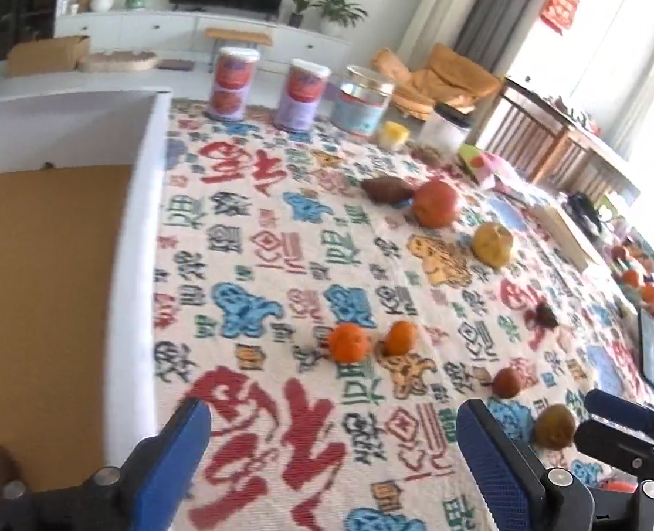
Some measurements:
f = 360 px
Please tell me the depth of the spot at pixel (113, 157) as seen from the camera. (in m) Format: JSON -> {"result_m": 0.375}
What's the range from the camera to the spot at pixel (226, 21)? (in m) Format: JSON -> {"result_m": 2.217}
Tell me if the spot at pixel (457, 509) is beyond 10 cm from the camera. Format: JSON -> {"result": true}
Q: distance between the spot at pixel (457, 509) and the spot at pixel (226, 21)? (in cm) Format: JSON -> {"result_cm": 299.6}
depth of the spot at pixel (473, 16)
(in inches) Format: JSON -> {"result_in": 88.3}
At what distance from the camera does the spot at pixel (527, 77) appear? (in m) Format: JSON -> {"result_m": 2.164}
